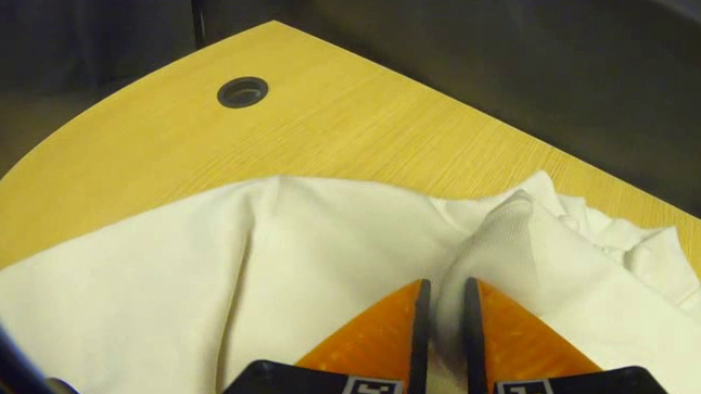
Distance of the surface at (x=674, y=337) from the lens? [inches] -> About 5.3 inches.
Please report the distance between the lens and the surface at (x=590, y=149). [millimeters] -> About 272 millimeters.
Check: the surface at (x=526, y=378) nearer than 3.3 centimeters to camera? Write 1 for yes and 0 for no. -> 0
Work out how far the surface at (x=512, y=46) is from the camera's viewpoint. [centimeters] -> About 25.6 centimeters.
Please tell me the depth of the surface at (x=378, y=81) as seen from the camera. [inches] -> About 14.3 inches.
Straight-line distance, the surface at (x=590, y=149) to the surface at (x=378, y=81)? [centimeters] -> About 24.0 centimeters.
